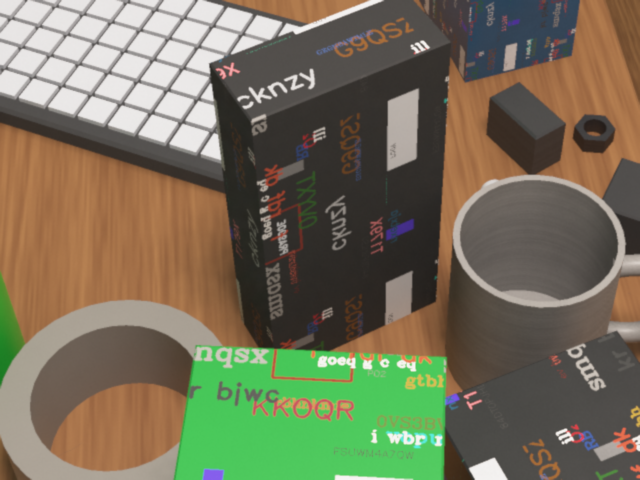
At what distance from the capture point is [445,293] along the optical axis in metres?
0.698

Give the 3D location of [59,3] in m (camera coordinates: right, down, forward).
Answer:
(-0.155, -0.141, 0.821)

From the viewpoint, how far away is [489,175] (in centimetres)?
74.7

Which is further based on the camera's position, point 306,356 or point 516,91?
point 516,91

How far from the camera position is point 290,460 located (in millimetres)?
448

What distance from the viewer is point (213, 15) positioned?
810 mm

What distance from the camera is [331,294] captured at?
64.2 cm

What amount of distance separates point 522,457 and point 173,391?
0.201 metres

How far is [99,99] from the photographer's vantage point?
2.522ft

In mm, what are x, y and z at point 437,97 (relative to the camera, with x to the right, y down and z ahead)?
(49, -60, 578)

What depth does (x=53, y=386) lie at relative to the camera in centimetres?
63.4

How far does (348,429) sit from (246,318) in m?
0.229

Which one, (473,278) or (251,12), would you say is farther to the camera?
(251,12)

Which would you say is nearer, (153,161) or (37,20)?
(153,161)

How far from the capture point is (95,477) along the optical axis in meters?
0.582

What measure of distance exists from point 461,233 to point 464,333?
4.6 centimetres
